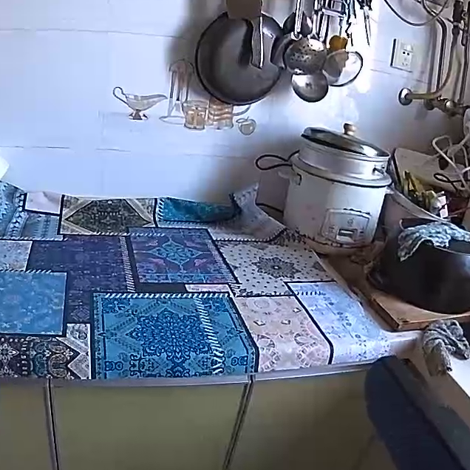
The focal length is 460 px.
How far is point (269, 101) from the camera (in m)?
1.107
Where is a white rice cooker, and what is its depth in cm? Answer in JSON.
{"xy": [340, 181], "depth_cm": 95.3}
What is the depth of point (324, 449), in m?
0.864
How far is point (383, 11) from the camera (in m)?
1.041
